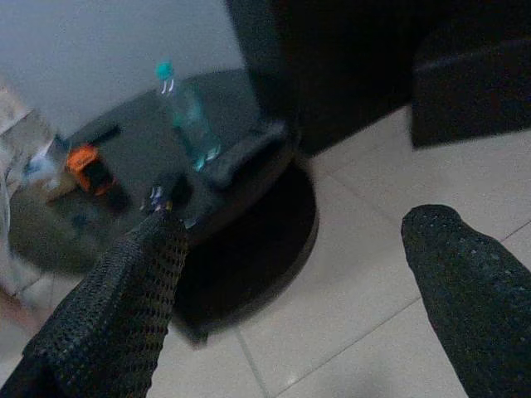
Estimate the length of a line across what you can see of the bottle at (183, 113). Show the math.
True size ≈ 7.1 cm
Endpoints: (170, 120), (202, 105)
Size in pixels = √((202 − 170)² + (120 − 105)²) = 35 px
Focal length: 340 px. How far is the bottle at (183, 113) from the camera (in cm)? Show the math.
Depth = focal length × true size ÷ size in pixels = 340 × 7.1 ÷ 35 = 69.0 cm
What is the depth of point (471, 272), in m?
0.069
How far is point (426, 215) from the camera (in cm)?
9.3
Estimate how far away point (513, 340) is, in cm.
6.1
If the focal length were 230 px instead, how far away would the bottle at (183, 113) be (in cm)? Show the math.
Depth = focal length × true size ÷ size in pixels = 230 × 7.1 ÷ 35 = 46.7 cm
